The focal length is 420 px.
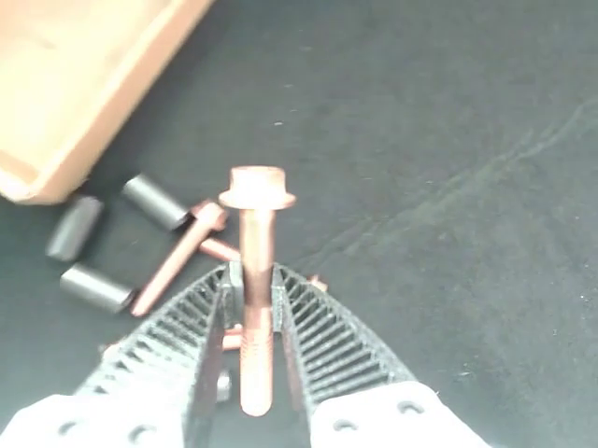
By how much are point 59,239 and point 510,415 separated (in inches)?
10.36

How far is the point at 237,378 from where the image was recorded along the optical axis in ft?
0.762

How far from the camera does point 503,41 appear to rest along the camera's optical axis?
0.242 m

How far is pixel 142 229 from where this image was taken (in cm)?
22.8

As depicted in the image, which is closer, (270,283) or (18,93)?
(270,283)

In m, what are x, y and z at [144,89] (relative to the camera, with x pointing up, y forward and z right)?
(0.066, 0.222, -0.075)

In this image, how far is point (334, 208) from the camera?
0.235 metres

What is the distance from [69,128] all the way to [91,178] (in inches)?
1.12

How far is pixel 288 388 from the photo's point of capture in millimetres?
234

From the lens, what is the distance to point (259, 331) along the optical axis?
0.137 metres

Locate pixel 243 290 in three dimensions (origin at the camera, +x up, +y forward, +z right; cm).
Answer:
(-2.2, 12.3, -1.3)

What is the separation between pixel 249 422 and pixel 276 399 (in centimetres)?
1.9

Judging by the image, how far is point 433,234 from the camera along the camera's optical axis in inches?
9.45

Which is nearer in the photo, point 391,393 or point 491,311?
point 391,393

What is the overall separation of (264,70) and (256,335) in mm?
152

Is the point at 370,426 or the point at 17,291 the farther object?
the point at 17,291

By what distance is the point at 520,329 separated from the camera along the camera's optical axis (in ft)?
0.799
